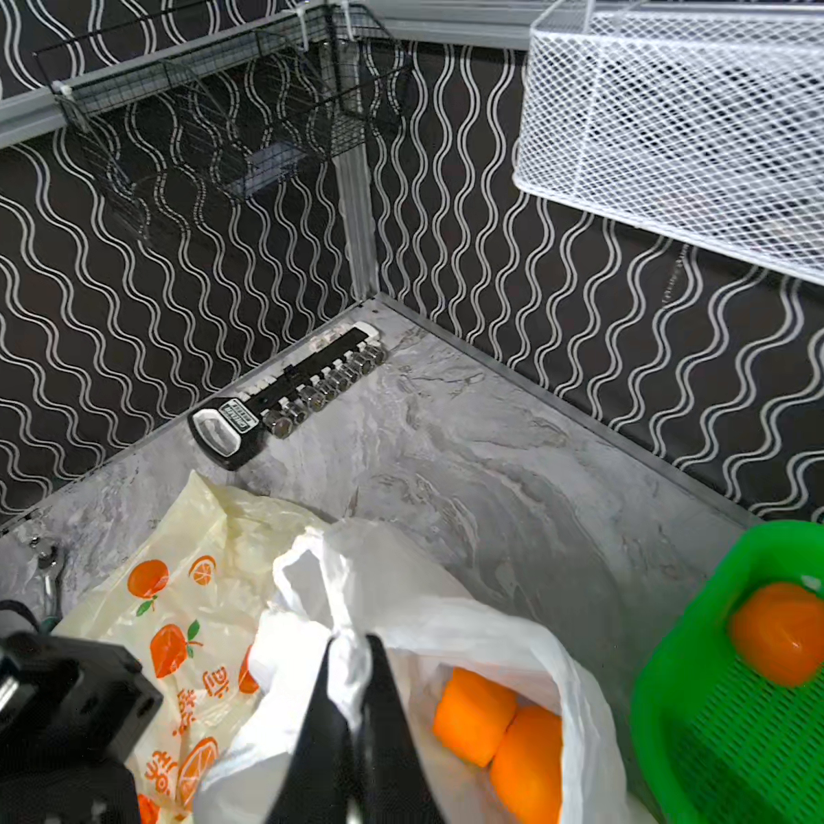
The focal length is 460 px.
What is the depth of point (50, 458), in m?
0.665
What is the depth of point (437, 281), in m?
0.755
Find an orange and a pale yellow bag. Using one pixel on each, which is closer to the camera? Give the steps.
Orange: pixel (785, 630), depth: about 36.3 cm
Pale yellow bag: pixel (181, 605), depth: about 48.8 cm
Compare the depths: 36.3 < 48.8
Closer: orange
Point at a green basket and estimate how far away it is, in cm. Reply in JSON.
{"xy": [749, 750], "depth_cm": 36.5}
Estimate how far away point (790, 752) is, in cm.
36.1
